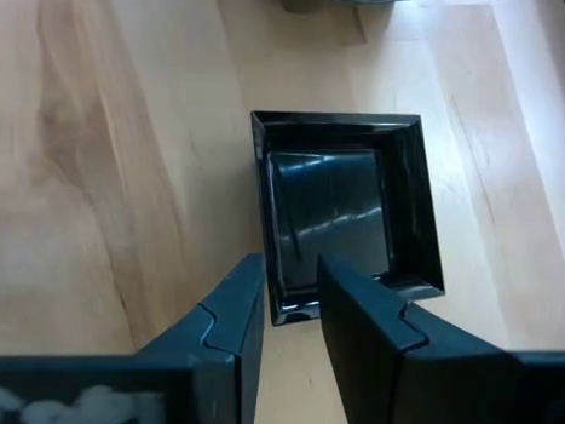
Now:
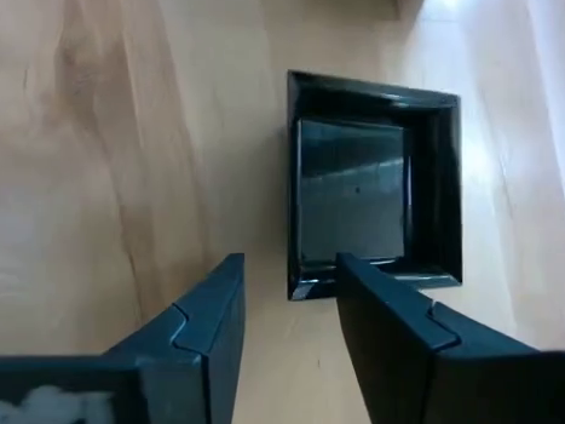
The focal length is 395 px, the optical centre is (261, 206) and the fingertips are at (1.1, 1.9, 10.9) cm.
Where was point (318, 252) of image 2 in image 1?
[299, 277]
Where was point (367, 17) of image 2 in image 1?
[333, 44]
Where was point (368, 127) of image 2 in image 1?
[338, 153]
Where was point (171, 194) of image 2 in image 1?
[156, 237]
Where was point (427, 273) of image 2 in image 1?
[409, 284]
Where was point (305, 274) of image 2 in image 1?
[288, 297]
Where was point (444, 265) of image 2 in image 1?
[423, 275]
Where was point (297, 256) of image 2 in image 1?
[278, 280]
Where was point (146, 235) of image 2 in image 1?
[136, 278]
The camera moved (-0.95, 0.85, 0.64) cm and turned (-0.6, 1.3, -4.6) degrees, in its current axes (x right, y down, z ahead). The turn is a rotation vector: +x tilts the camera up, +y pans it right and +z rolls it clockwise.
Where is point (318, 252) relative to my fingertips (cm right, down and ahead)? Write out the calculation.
Same point in image 1: (299, 277)
Lens distortion: small
Corrected for the turn = (299, 277) rotated by (0.6, -1.3, 4.6) degrees = (284, 275)
Disparity in x = 284 - 318 = -34 px
Pixels from centre = 284 - 261 = 23 px
Depth = (focal length × move right - pixels from centre × move ahead) / disparity = (395 × (-0.95) - 23 × 0.64) / (-34) = (-375.25 - 14.72) / (-34) = -389.97 / (-34) = 11.5 cm
Right of the camera = (x - centre x) × depth / focal length = (318 - 261) × 11.5 / 395 = 1.7 cm
Down from the camera = (y - centre y) × depth / focal length = (252 - 206) × 11.5 / 395 = 1.3 cm
From the fingertips = (right, down, depth) - fingertips = (1.7, 1.3, 11.5) - (1.1, 1.9, 10.9) = (0.6, -0.6, 0.6) cm
Between the fingers? maybe
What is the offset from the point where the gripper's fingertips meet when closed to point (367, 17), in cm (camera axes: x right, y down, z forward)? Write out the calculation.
Same point in image 1: (333, 44)
Lens distortion: small
Corrected for the turn = (333, 44) rotated by (0.6, -1.3, 4.6) degrees = (337, 46)
Disparity in x = 337 - 367 = -30 px
Pixels from centre = 337 - 261 = 76 px
Depth = (focal length × move right - pixels from centre × move ahead) / disparity = (395 × (-0.95) - 76 × 0.64) / (-30) = (-375.25 - 48.64) / (-30) = -423.89 / (-30) = 14.1 cm
Right of the camera = (x - centre x) × depth / focal length = (367 - 261) × 14.1 / 395 = 3.8 cm
Down from the camera = (y - centre y) × depth / focal length = (17 - 206) × 14.1 / 395 = -6.7 cm
From the fingertips = (right, down, depth) - fingertips = (3.8, -6.7, 14.1) - (1.1, 1.9, 10.9) = (2.7, -8.6, 3.2) cm
Between the fingers? no
